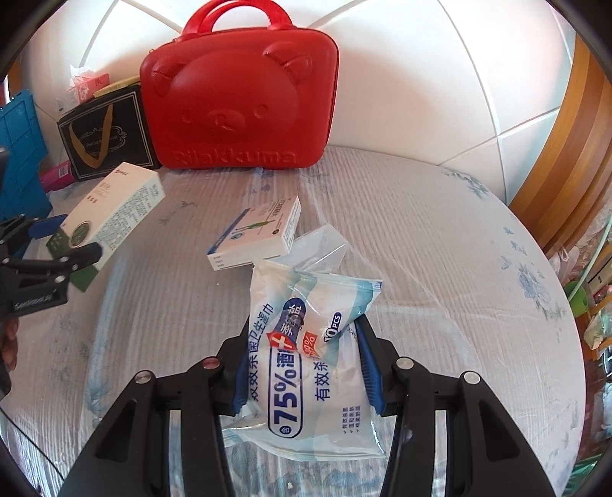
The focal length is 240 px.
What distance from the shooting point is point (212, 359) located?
77 millimetres

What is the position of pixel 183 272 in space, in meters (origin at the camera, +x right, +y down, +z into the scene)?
(-0.139, 0.016, 0.243)

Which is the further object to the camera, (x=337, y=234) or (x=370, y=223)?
(x=370, y=223)

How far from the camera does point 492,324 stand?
229 millimetres

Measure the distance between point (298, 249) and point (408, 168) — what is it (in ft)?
1.201

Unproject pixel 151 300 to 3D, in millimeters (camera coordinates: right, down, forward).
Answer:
(-170, 46, 216)

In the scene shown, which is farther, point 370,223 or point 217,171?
point 217,171

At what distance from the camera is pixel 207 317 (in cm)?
21.6

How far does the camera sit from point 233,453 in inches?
5.50

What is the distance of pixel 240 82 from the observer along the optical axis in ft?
0.739

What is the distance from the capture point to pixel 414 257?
28.6 centimetres

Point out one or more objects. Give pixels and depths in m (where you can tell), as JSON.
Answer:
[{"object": "blue-and-white medicine box", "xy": [256, 233], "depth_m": 0.196}, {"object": "soft wipes pack", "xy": [306, 344], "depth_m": 0.098}, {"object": "closed red bear case", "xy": [237, 96], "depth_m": 0.238}, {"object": "bed", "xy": [421, 268], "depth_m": 0.276}, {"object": "black gift bag", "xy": [103, 134]}]

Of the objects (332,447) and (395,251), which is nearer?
(332,447)

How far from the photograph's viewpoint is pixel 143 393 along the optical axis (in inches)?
2.11

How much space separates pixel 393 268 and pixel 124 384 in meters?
0.329

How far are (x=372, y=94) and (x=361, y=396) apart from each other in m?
0.489

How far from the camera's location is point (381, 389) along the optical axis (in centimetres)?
6.7

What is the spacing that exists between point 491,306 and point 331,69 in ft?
1.264
